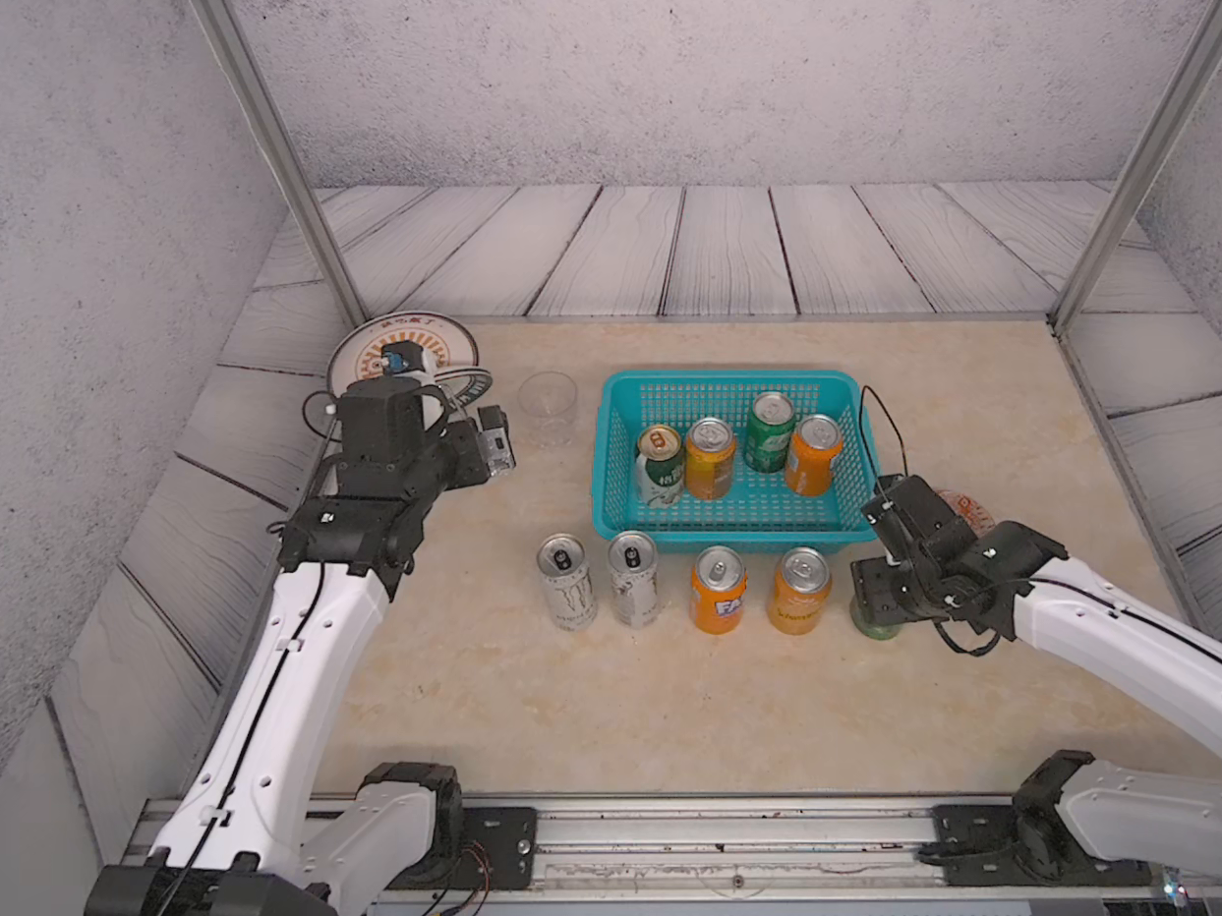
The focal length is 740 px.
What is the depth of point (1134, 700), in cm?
50.5
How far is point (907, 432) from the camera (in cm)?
109.3
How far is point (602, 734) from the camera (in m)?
0.82
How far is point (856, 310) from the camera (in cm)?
126.8
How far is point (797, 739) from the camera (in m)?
0.82
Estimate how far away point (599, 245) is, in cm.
115.4
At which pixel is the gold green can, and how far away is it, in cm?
(660, 490), 96.2 cm
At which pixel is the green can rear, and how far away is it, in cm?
(770, 429), 96.4 cm
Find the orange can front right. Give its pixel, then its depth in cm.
(800, 586), 82.2 cm
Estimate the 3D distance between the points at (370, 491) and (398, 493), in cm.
2.3
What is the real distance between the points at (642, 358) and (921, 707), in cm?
62.8
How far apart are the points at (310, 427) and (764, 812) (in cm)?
59.5
